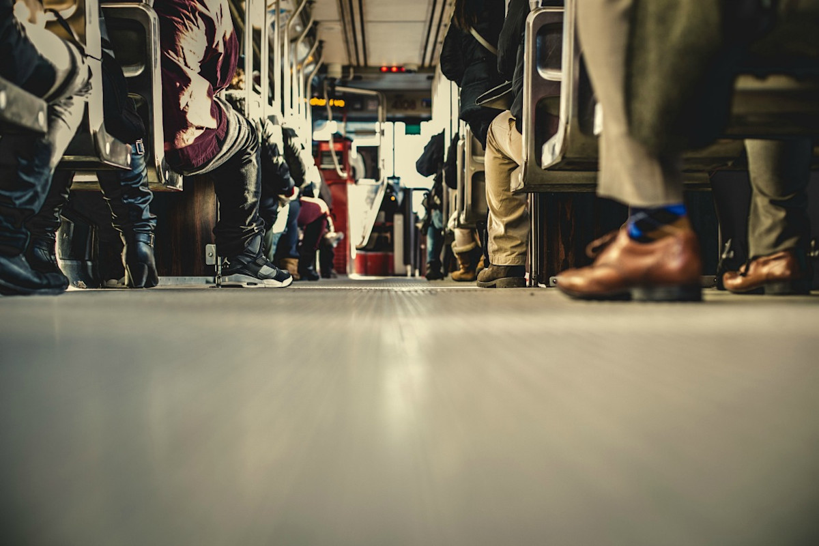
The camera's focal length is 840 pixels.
Please report the distance between the lens and the khaki trousers @ <502, 197>.
[A] 4.94 metres
[B] 2.62 metres
[C] 1.39 metres
[D] 0.74 metres
[B] 2.62 metres
Please report the distance between the lens and the black leather boot @ <132, 221>.
[A] 4.48 metres
[B] 1.28 metres
[C] 0.68 metres
[D] 2.39 metres
[D] 2.39 metres
Please report the distance between the lens and the white sole sneaker @ <254, 282>.
[A] 5.71 metres
[B] 3.88 metres
[C] 2.64 metres
[D] 8.41 metres
[C] 2.64 metres
Please report the distance between the lens and the black sneaker @ <255, 275>.
[A] 4.90 metres
[B] 2.64 metres
[C] 9.11 metres
[B] 2.64 metres
